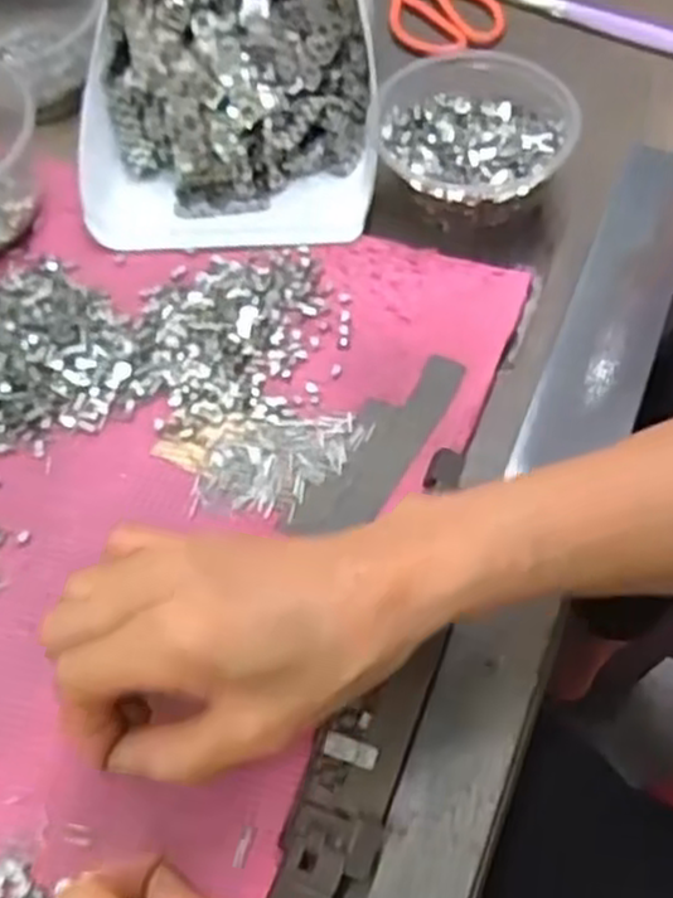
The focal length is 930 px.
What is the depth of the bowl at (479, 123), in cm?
48.8
